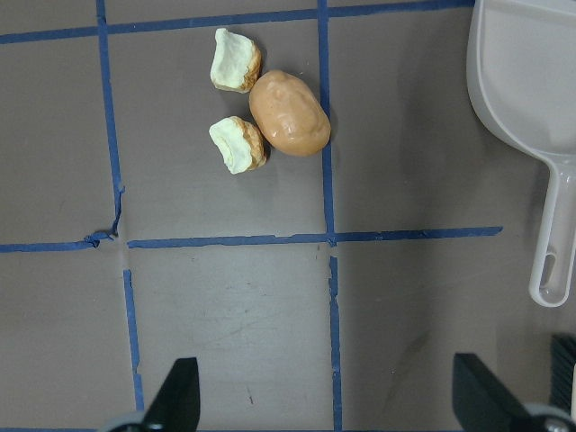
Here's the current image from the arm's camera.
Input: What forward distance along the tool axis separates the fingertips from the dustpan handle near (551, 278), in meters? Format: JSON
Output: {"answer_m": 0.217}
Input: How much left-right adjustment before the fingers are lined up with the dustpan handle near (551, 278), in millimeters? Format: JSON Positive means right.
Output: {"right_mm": 222}
